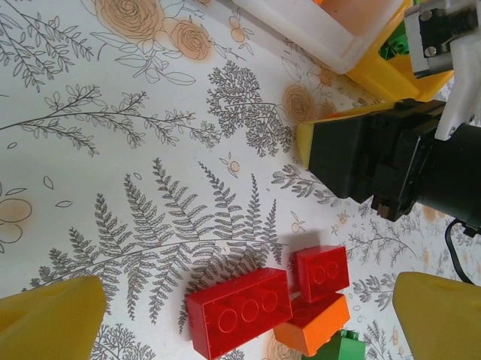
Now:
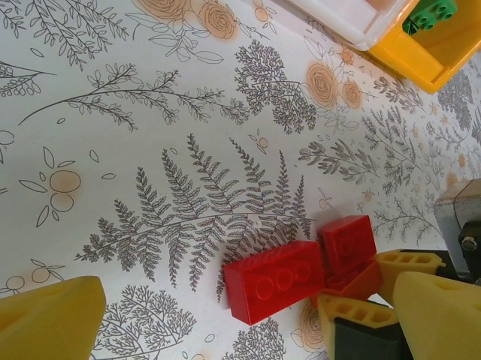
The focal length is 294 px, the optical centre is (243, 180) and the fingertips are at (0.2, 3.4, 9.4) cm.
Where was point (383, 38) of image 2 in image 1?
[360, 63]
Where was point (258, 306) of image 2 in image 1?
[220, 339]
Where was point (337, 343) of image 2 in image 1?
out of view
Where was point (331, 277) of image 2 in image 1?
[299, 308]
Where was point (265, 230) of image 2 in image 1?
[233, 256]
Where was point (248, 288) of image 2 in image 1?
[209, 321]
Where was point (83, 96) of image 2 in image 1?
[39, 119]
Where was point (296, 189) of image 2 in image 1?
[268, 213]
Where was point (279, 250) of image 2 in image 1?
[246, 279]
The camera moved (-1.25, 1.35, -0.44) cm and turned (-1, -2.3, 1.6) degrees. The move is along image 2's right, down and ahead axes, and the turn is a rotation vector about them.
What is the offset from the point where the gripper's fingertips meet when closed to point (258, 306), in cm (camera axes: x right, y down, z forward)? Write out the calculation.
Same point in image 1: (220, 339)
Lens distortion: small
With the camera's turn undone = (220, 339) rotated by (1, 2.3, -1.6) degrees = (236, 333)
Parallax in y = 333 - 306 = 27 px
Pixels from centre = 333 - 180 = 153 px
Depth = (focal length × move down - pixels from centre × move ahead) / parallax = (294 × 1.35 - 153 × (-0.44)) / 27 = (396.9 - (-67.32)) / 27 = 464.22 / 27 = 17.2 cm
Right of the camera = (x - centre x) × depth / focal length = (258 - 243) × 17.2 / 294 = 0.9 cm
Down from the camera = (y - centre y) × depth / focal length = (306 - 180) × 17.2 / 294 = 7.4 cm
From the fingertips = (right, down, depth) - fingertips = (0.9, 7.4, 17.2) - (0.2, 3.4, 9.4) = (0.7, 4.0, 7.8) cm
Between the fingers? no
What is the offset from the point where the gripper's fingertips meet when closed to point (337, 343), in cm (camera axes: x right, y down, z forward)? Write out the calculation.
Same point in image 1: out of view, so can't triangulate
Depth by eye ≈ 17.3 cm
Right of the camera = (x - centre x) × depth / focal length = (337 - 243) × 17.3 / 294 = 5.5 cm
Down from the camera = (y - centre y) × depth / focal length = (343 - 180) × 17.3 / 294 = 9.6 cm
From the fingertips = (right, down, depth) - fingertips = (5.5, 9.6, 17.3) - (0.2, 3.4, 9.4) = (5.3, 6.2, 7.9) cm
Between the fingers? no
